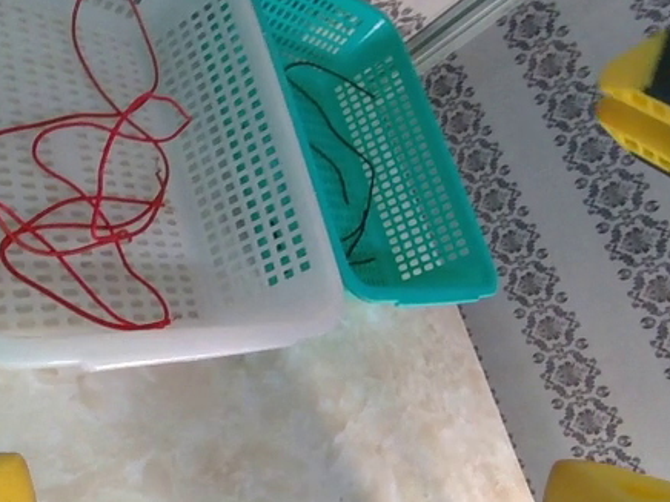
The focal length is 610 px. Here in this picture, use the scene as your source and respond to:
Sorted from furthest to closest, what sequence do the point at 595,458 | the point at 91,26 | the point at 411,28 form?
the point at 411,28
the point at 595,458
the point at 91,26

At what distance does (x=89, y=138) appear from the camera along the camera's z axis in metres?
0.437

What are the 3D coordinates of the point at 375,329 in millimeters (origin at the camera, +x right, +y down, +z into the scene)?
(40, 80, 620)

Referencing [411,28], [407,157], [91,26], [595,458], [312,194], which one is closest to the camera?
[312,194]

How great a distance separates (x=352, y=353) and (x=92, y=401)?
27.2cm

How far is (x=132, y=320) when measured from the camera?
402mm

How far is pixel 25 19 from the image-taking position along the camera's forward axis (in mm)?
436

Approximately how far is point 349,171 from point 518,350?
0.328 m

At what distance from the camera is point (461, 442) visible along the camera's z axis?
0.652 metres

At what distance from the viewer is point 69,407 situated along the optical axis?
1.146 feet

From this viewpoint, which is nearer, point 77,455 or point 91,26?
point 77,455

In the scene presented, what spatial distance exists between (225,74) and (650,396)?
1.925 feet

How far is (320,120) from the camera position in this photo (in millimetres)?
702

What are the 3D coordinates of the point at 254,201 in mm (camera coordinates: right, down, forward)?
(-62, -37, 457)

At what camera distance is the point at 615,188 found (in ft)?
2.407

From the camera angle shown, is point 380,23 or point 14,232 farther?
point 380,23

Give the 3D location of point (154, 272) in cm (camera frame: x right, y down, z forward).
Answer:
(-13.1, 1.6, 43.1)

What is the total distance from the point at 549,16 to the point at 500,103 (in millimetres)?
117

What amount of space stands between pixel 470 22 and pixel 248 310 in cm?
56.0

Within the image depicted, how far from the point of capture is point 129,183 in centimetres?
44.7

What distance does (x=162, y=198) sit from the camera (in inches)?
17.25

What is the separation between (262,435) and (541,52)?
598 mm
